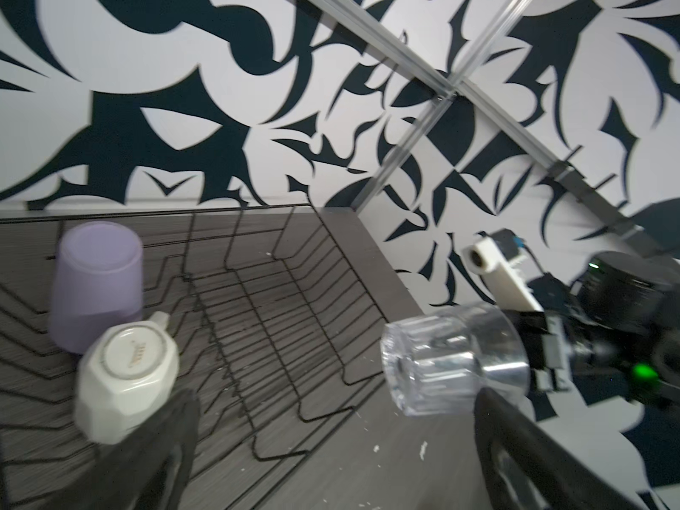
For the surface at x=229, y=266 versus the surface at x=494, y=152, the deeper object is the surface at x=494, y=152.
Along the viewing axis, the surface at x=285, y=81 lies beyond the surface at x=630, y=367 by 21.6 centimeters.
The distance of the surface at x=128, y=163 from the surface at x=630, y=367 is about 67.1 centimeters.
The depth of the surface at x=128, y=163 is 43.8 centimeters.
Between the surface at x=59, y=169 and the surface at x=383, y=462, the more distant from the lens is the surface at x=383, y=462.
